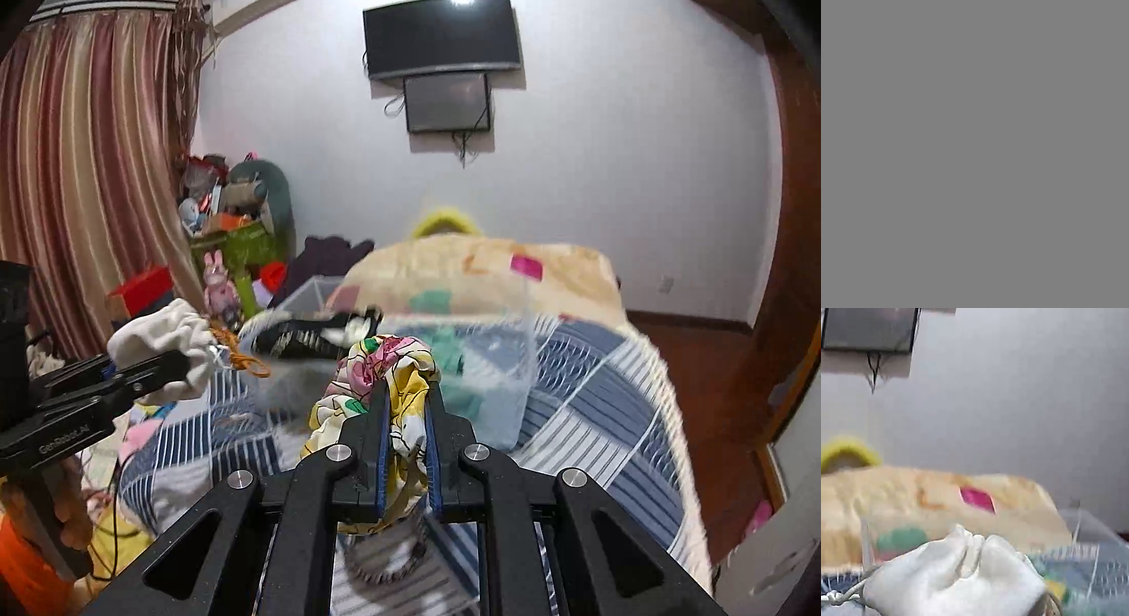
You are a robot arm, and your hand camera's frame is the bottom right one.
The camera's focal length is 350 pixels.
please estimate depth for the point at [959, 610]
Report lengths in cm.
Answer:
8.2 centimetres
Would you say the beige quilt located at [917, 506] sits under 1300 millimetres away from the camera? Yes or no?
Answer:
yes
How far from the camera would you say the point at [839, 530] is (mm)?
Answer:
624 millimetres
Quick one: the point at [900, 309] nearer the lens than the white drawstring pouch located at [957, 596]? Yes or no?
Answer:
no
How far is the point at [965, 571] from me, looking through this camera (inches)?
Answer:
3.7 inches
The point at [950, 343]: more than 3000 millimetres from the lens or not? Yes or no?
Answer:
no
